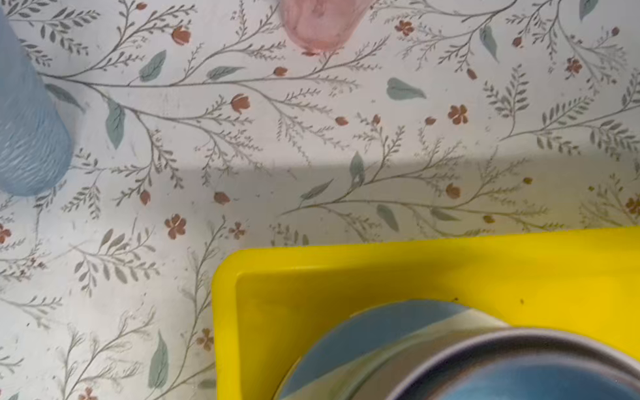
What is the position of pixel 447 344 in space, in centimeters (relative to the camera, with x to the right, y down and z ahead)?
(4.4, 5.0, 17.2)

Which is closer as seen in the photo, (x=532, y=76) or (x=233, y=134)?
(x=233, y=134)

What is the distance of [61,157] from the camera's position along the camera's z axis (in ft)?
0.94

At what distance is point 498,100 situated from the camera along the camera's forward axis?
394mm

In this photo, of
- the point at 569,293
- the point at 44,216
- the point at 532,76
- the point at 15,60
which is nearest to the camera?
the point at 15,60

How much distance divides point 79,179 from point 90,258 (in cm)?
5.7

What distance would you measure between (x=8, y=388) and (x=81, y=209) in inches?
4.88

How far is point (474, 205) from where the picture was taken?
0.36m

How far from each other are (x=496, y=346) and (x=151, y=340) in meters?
0.21

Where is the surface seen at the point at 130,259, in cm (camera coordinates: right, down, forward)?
(-13.6, 4.0, 29.3)

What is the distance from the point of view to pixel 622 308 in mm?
357

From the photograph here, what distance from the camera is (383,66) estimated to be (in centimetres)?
38.2

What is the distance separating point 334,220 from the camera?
1.100ft

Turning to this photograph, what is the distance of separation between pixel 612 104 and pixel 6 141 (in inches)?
17.54

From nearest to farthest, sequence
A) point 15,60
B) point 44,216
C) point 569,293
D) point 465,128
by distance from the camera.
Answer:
point 15,60
point 44,216
point 569,293
point 465,128

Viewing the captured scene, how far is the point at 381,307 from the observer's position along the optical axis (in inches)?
10.82

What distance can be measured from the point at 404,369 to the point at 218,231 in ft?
0.60

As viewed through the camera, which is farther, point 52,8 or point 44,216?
point 52,8

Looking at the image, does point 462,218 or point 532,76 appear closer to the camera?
point 462,218

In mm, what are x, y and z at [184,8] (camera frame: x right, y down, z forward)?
(-114, -148, 359)

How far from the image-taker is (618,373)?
177 mm

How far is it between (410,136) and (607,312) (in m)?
0.18

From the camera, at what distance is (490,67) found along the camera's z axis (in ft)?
1.32
